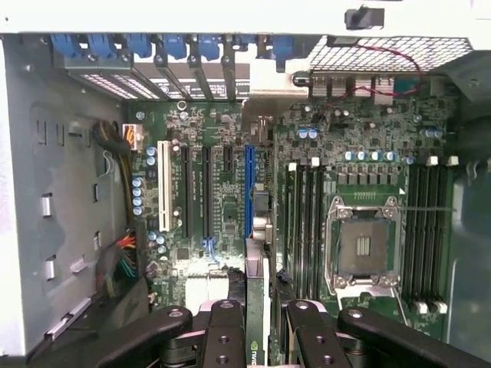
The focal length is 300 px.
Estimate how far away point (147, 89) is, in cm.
23.8
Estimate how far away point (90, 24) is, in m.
0.14
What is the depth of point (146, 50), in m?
0.17
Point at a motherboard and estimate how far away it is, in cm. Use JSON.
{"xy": [340, 182], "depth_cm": 29.3}
